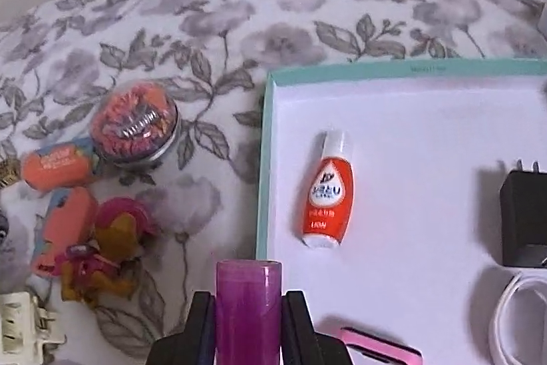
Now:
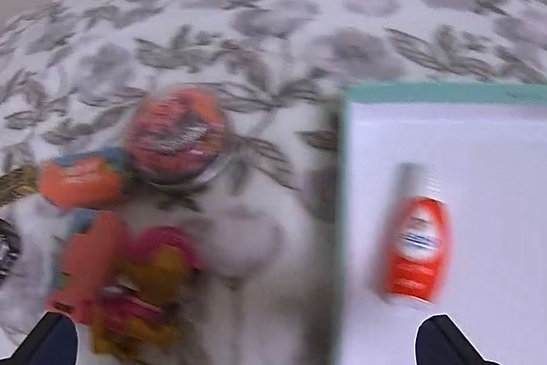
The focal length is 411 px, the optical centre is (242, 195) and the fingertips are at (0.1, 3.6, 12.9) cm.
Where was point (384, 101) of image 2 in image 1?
[301, 83]
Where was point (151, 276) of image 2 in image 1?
[113, 239]
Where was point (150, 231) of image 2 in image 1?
[113, 202]
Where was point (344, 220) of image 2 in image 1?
[264, 182]
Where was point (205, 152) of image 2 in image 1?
[157, 135]
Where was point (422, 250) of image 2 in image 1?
[330, 199]
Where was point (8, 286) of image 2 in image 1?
out of view
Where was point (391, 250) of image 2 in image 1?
[307, 202]
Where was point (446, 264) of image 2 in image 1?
[348, 210]
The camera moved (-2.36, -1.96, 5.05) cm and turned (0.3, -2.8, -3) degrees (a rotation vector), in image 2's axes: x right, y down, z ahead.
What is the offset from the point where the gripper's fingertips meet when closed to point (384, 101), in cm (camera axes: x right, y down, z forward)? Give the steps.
Match in image 1: (301, 83)
Lens distortion: too large to triangulate
Depth: about 22.7 cm
Right of the camera: about 8.3 cm
Down from the camera: about -5.5 cm
Offset = (right, down, depth) - fingertips = (8.3, -5.5, 22.7) - (0.1, 3.6, 12.9) = (8.2, -9.1, 9.8) cm
Is that point where the fingertips would close? no
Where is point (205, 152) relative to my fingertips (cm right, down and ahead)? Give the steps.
Match in image 1: (157, 135)
Lens distortion: too large to triangulate
Depth: about 24.1 cm
Right of the camera = (x - centre x) * depth / focal length = (205 - 242) * 24.1 / 411 = -2.2 cm
Down from the camera = (y - centre y) * depth / focal length = (152 - 195) * 24.1 / 411 = -2.5 cm
Offset = (right, down, depth) - fingertips = (-2.2, -2.5, 24.1) - (0.1, 3.6, 12.9) = (-2.3, -6.1, 11.2) cm
Is that point where the fingertips would close? no
